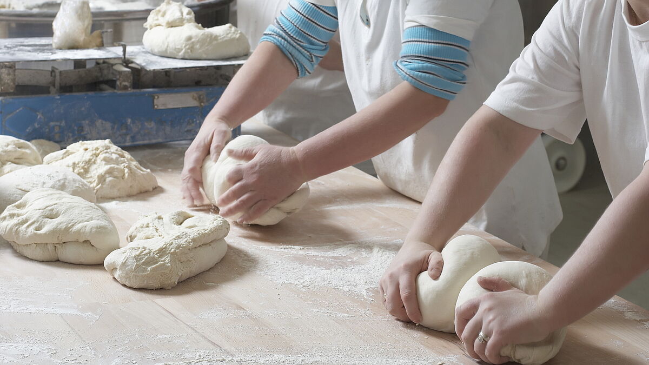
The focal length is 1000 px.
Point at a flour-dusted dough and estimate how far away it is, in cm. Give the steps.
Pixel: (169, 249)
Edges: (107, 270), (228, 229)
Size in the image = sqrt((228 - 107)^2 + (270 - 229)^2) = 128 px
True size: about 23.0 cm
Depth = focal length * true size / size in the image = 1000 * 23.0 / 128 = 179.7 cm
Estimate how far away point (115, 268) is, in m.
1.765
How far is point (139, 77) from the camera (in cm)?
246.7
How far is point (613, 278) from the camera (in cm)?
152.3
